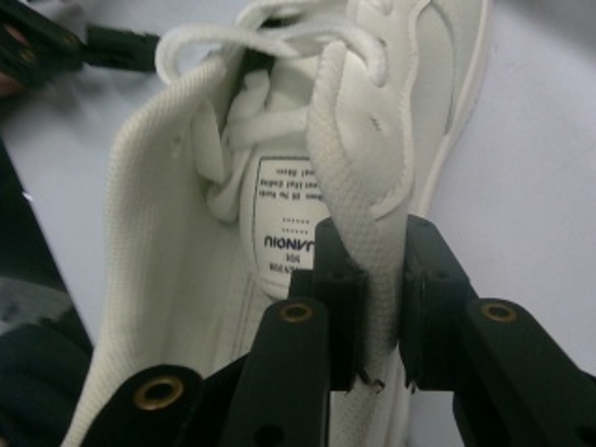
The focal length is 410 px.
farther item, the point at column 410, row 338 vs the point at column 71, row 51:
the point at column 71, row 51
farther item, the point at column 475, row 319 vs the point at column 477, row 123:
the point at column 477, row 123
farther item, the point at column 58, row 125 vs the point at column 565, row 103:
the point at column 58, row 125
the point at column 477, row 123 to the point at column 475, row 319 dist:
0.127 m
the point at column 518, row 351 depth value:
0.059 m
